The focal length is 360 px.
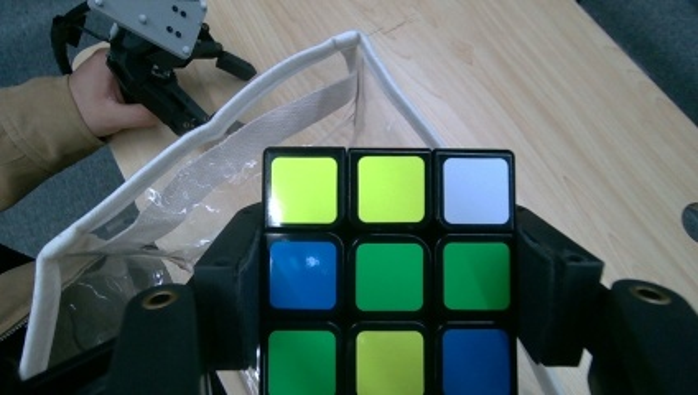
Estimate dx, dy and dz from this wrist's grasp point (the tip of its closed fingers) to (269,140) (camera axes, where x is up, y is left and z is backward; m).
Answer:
(0.044, 0.061, -0.125)

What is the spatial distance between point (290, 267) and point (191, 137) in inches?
4.67

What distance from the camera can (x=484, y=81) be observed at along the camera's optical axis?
0.432 meters

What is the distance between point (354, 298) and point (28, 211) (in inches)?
53.21

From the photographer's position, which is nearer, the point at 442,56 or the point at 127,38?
the point at 127,38

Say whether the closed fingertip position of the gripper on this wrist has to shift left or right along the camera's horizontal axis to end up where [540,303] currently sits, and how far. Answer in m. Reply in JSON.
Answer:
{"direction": "right", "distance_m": 0.030}

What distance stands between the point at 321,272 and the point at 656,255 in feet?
1.474

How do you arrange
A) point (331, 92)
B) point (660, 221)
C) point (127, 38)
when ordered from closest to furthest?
1. point (331, 92)
2. point (127, 38)
3. point (660, 221)

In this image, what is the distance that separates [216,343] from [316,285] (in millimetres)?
23

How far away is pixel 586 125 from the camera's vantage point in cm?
42.1

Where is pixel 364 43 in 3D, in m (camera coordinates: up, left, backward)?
(0.084, -0.009, -0.194)

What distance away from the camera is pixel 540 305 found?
0.072m

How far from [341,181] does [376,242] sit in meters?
0.016

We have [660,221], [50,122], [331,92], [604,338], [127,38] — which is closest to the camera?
[604,338]

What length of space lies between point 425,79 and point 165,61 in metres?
0.280

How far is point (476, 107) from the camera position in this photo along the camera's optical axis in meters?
0.421

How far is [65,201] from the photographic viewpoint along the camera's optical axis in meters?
1.058

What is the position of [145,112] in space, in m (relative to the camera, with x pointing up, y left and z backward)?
(0.084, 0.202, -0.354)

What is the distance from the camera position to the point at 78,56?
0.416 meters

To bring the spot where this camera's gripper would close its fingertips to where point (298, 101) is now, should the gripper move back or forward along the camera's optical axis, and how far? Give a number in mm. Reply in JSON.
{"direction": "forward", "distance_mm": 114}

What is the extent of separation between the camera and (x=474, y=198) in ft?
0.269

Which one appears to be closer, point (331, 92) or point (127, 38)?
point (331, 92)

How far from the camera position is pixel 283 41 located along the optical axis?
0.440 meters

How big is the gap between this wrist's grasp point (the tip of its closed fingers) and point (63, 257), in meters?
0.146

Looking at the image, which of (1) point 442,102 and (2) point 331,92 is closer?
(2) point 331,92

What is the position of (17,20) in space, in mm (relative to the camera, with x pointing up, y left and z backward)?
(588, 1101, -1188)

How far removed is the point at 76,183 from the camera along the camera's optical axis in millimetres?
1075
